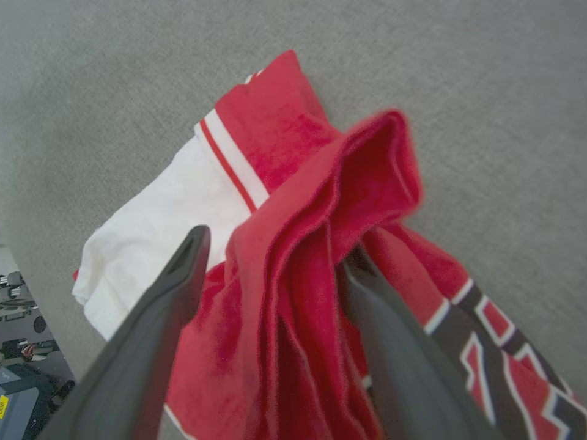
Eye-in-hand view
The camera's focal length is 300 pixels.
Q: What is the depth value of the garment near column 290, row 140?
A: 14.0 cm
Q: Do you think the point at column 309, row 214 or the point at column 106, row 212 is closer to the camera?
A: the point at column 309, row 214
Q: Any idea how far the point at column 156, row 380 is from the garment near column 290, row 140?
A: 11.0 cm
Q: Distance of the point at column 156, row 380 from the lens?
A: 6.2 cm
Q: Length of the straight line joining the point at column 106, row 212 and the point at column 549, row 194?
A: 24.4 cm
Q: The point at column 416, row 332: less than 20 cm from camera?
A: yes
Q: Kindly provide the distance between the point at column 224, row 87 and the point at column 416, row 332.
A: 17.7 cm
